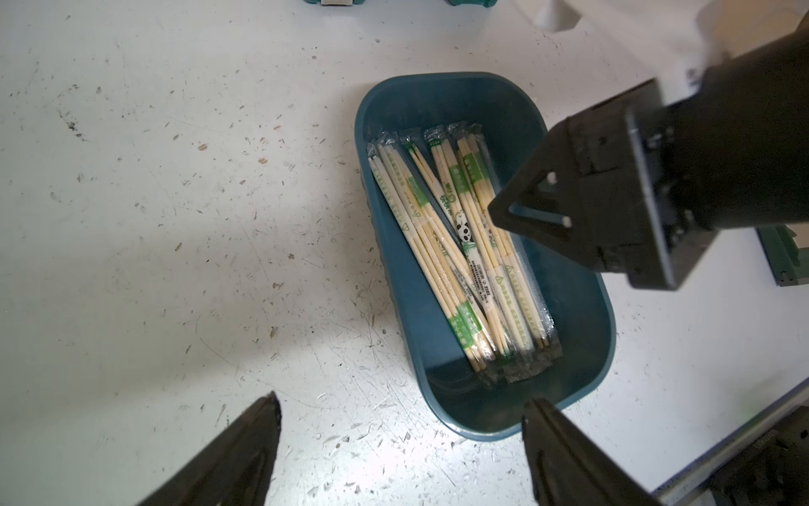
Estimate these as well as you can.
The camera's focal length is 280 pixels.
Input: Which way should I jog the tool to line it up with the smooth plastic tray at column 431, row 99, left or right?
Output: right
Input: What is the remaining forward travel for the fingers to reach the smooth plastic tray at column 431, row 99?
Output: around 8.1 in
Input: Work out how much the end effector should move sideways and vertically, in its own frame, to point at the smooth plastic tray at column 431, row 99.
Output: right: 0.9 in / up: 3.4 in
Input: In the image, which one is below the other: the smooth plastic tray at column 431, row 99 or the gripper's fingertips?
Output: the gripper's fingertips
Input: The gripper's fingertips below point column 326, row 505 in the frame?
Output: no
